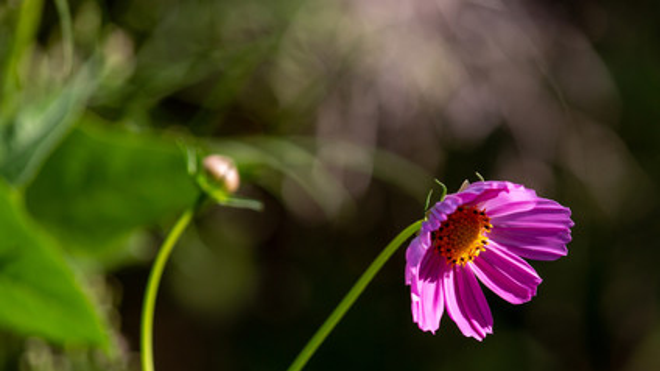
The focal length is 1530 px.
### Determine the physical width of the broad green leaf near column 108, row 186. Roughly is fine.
about 50mm

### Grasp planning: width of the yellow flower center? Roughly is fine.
about 16mm

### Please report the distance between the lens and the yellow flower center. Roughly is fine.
about 388mm

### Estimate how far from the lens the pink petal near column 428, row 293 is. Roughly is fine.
about 384mm

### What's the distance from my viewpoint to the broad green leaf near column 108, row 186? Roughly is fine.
about 476mm

